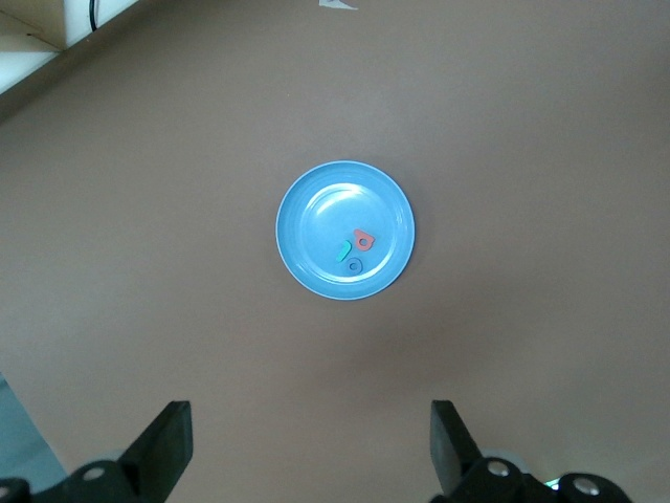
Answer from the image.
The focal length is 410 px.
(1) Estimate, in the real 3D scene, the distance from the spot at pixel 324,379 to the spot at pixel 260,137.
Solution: about 0.380 m
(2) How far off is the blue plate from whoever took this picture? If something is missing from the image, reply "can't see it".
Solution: about 0.593 m
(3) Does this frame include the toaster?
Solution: no
